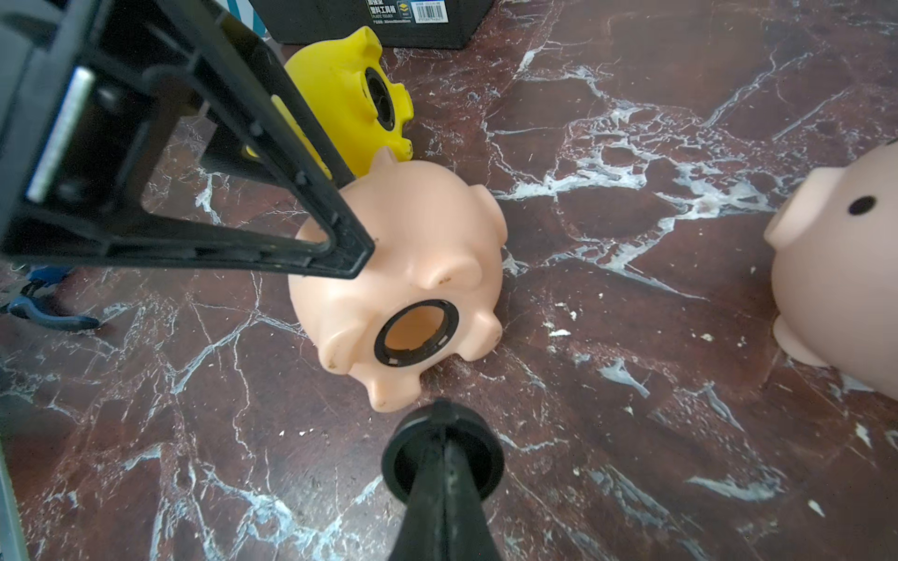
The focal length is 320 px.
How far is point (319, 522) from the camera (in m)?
0.181
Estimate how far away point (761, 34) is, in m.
0.267
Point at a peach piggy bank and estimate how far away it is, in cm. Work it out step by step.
Position in the image: (388, 322)
Edges: (353, 377), (467, 184)
Apparent size = √((467 − 353)² + (377 − 184)²) = 224 px
Physical size ≈ 10.3 cm
Depth = focal length × physical size ÷ apparent size = 320 × 10.3 ÷ 224 = 14.7 cm
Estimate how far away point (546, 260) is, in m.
0.221
